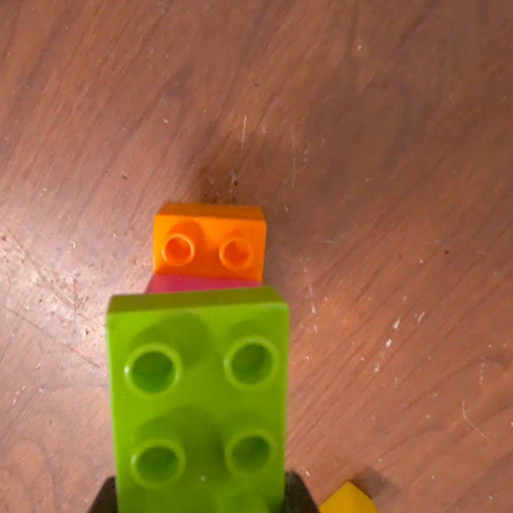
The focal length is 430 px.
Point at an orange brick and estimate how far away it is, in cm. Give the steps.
Location: (209, 241)
Edge pixels: (153, 235), (264, 244)
Span in pixels = sqrt((264 - 153)^2 + (244 - 235)^2) = 111 px
Physical span: about 3.4 cm
Distance = focal length * physical span / span in pixels = 430 * 3.4 / 111 = 13.2 cm
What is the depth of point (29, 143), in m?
0.158
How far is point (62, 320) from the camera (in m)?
0.176
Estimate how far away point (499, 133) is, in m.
0.149
